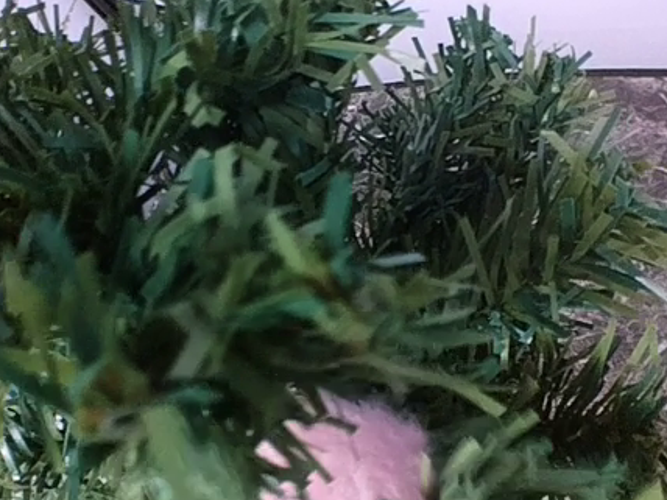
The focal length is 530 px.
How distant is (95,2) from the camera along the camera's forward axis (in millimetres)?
729

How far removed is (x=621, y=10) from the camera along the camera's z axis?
436 mm

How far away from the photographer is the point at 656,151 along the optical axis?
1.298 feet

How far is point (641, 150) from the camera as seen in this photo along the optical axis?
405mm

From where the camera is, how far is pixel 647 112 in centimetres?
42.1

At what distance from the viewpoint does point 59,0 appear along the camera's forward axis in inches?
27.45

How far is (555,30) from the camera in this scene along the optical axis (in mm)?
497
